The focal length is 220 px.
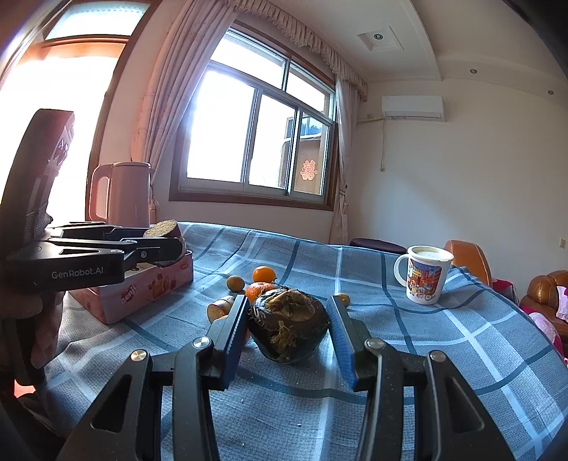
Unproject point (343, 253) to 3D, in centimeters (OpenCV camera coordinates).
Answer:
(13.1, 2.1, 48.9)

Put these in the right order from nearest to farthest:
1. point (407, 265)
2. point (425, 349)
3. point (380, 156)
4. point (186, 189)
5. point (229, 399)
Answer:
point (229, 399)
point (425, 349)
point (407, 265)
point (186, 189)
point (380, 156)

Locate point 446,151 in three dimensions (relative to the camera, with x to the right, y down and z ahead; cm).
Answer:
(175.6, -101.2, 174.9)

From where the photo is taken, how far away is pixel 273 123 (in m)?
1.747

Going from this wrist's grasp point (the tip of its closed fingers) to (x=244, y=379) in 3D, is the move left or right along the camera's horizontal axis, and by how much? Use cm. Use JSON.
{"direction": "left", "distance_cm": 3.6}

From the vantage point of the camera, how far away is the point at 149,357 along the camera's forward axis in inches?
2.42

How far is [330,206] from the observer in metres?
2.455

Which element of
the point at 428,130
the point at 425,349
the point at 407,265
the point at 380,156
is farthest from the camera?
the point at 380,156

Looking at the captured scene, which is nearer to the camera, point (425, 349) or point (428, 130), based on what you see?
point (425, 349)

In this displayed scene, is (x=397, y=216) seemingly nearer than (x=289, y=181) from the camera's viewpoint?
No

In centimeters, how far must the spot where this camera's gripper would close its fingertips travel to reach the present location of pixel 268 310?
2.7

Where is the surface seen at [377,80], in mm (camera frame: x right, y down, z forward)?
(1211, -2182, 2098)

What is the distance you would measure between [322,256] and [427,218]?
7.000 feet

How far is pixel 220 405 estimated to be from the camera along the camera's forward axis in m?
0.124

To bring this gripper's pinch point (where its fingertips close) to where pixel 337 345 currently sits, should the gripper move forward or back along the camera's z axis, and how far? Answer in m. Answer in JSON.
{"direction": "back", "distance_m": 0.042}

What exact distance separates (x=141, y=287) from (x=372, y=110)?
2997 millimetres

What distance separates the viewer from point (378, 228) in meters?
2.429

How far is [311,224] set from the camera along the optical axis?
2268 millimetres

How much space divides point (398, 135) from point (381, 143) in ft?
0.797

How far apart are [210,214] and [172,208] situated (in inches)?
11.12

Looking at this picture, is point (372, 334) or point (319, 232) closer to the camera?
point (372, 334)

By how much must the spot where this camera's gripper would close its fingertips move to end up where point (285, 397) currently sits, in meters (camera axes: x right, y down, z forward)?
(-0.002, 0.087, 0.015)

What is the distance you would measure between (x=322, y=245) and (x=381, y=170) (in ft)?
7.464

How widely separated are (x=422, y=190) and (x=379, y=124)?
99.6 centimetres

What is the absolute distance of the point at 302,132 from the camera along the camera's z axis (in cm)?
203.4

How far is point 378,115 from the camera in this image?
222.6 cm

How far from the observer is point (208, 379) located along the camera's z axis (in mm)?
61
